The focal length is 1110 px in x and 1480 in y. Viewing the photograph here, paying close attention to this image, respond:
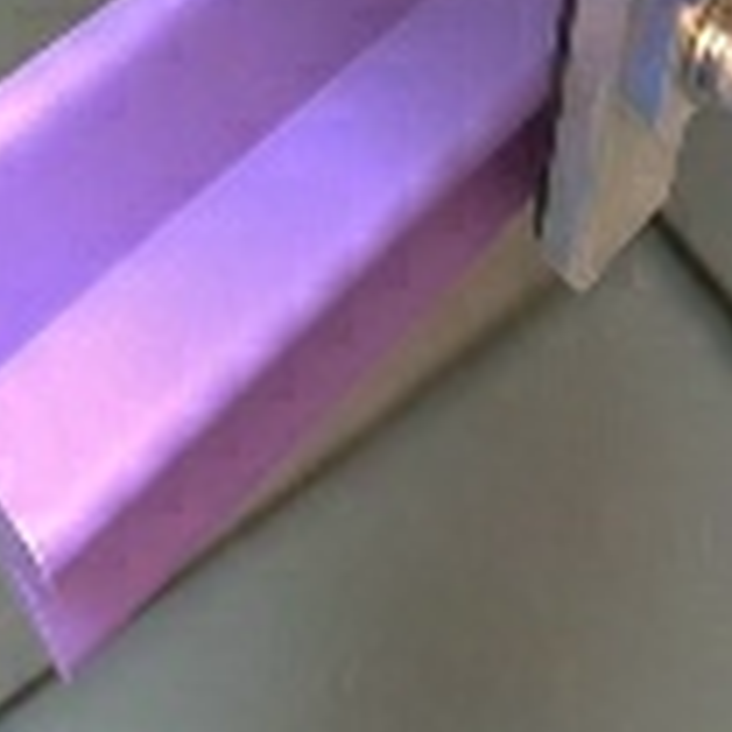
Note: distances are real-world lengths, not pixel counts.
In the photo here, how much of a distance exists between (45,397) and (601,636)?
0.219 meters

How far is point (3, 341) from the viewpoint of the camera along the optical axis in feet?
0.363

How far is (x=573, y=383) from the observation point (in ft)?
1.097

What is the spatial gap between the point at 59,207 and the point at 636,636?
226mm

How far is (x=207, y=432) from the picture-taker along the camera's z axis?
0.111 m

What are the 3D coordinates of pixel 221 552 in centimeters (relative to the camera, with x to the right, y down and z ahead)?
(-4.1, 3.9, 31.4)

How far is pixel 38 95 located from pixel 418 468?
226mm

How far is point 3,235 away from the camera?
0.107 metres

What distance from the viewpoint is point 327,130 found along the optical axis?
125 millimetres

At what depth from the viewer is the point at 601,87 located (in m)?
0.116

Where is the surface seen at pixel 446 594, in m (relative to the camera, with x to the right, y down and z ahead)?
(0.022, 0.047, 0.306)

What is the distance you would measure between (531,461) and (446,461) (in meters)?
0.025

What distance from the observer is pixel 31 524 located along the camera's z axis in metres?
0.103

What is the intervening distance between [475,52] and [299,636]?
0.194m

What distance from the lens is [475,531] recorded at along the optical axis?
0.314 meters

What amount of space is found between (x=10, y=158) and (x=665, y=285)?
275 millimetres

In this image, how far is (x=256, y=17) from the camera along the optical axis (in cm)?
11.9

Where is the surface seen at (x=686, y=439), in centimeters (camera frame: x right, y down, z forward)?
(9.5, 1.6, 32.4)
